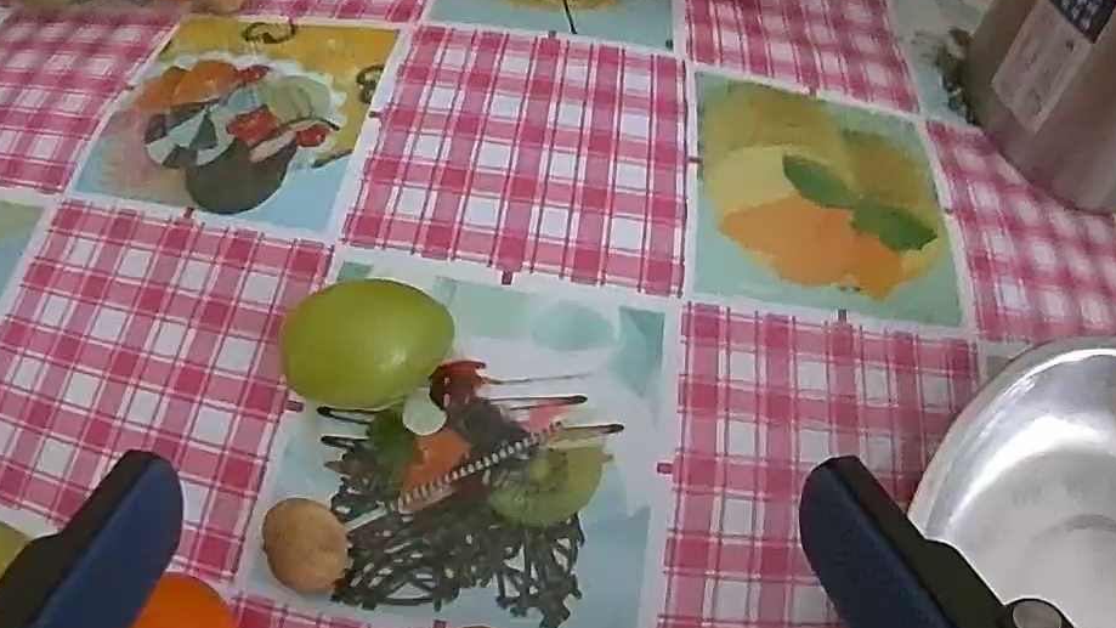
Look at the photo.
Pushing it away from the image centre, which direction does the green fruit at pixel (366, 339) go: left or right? Left.
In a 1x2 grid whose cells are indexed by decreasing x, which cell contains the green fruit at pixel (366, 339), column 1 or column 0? Column 1.
